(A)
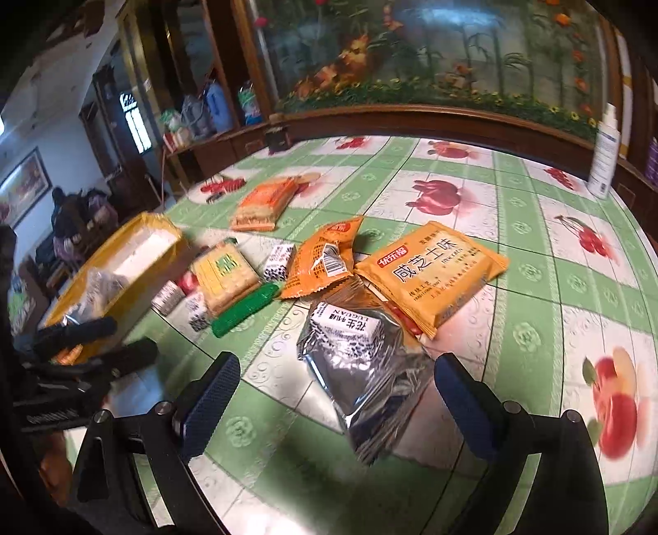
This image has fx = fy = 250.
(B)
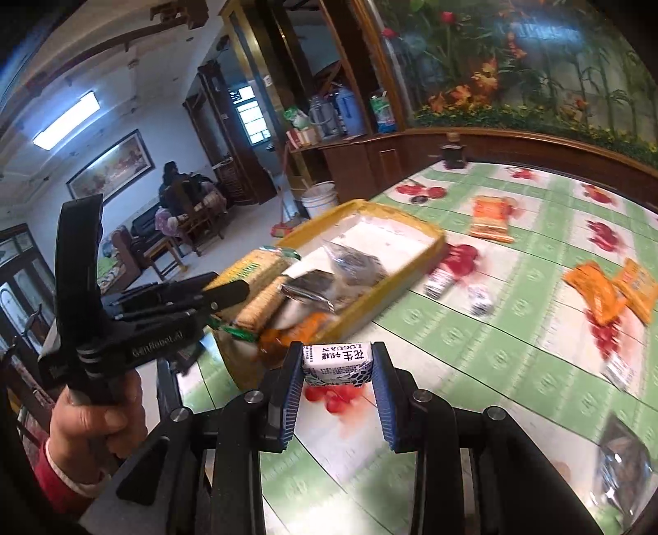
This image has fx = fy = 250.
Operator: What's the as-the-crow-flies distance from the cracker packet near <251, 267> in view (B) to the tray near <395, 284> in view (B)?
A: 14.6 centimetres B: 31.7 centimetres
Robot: A
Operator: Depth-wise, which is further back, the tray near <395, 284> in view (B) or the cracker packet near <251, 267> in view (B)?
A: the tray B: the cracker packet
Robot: A
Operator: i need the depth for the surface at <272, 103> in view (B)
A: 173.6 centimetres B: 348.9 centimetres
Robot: A
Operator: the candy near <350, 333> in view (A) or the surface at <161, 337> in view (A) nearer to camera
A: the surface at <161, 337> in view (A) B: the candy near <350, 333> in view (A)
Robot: B
